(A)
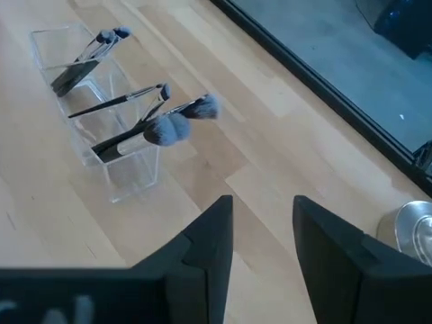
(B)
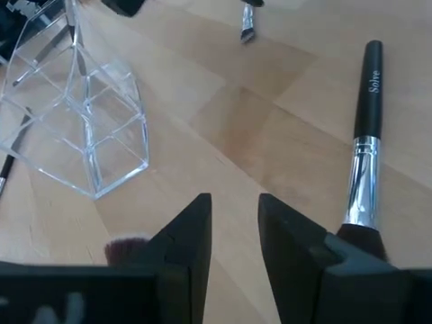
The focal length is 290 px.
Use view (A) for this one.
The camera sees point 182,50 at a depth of forty-eight centimetres.
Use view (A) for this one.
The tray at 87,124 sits thirty-seven centimetres from the camera.
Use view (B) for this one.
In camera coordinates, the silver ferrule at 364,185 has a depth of fourteen centimetres.
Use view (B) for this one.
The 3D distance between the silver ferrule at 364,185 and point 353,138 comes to three centimetres.
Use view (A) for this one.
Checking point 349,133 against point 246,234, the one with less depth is point 246,234.
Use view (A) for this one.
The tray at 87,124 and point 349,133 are thirty-eight centimetres apart.
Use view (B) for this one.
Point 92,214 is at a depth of twenty-two centimetres.
